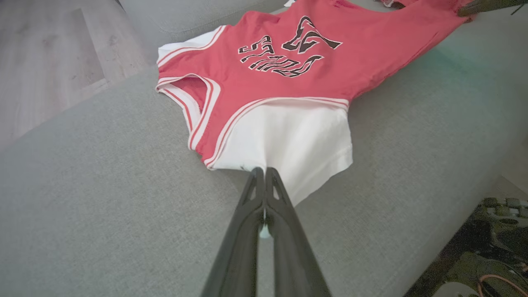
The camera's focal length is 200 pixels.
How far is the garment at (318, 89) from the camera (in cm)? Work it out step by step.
Real size ≈ 33.9 cm
Edge pixels: (188, 140), (439, 42)
Size in pixels = √((439 − 188)² + (140 − 42)²) = 269 px
Depth = focal length × real size / size in pixels = 200 × 33.9 / 269 = 25.2 cm
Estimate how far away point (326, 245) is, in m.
0.192
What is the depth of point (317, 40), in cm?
30.0
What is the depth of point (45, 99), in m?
0.937
